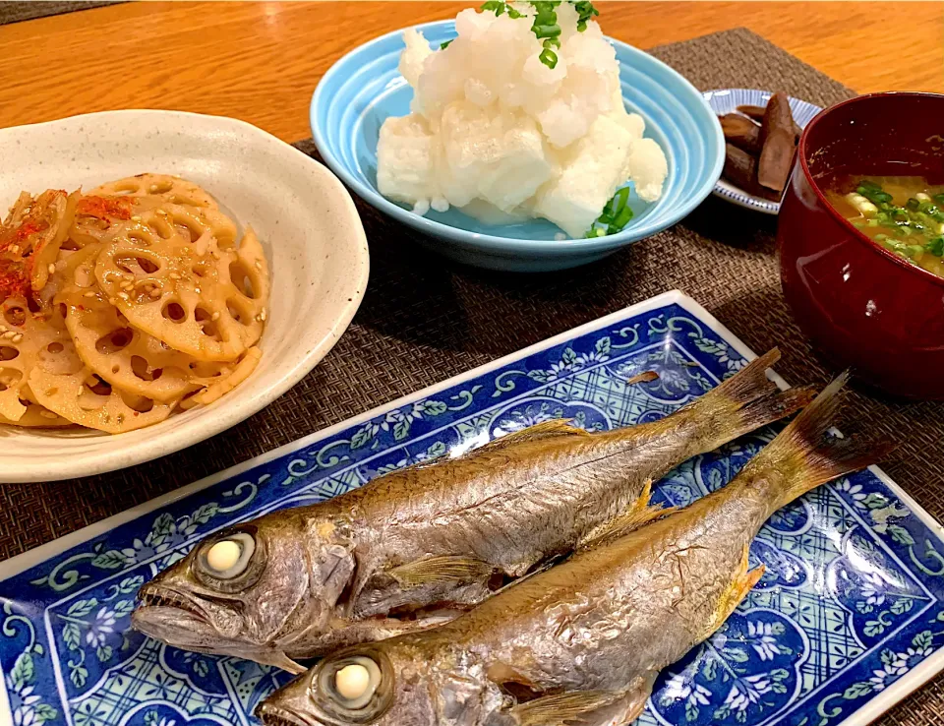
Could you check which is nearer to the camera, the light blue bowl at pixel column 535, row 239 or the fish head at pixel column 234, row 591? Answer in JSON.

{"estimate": "fish head"}

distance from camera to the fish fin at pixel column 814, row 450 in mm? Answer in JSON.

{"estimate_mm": 278}

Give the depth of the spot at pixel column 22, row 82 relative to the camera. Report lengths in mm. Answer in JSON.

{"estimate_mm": 409}

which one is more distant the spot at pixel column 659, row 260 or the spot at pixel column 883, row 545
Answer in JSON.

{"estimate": "spot at pixel column 659, row 260"}

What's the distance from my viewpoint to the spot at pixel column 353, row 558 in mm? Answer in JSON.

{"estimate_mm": 237}

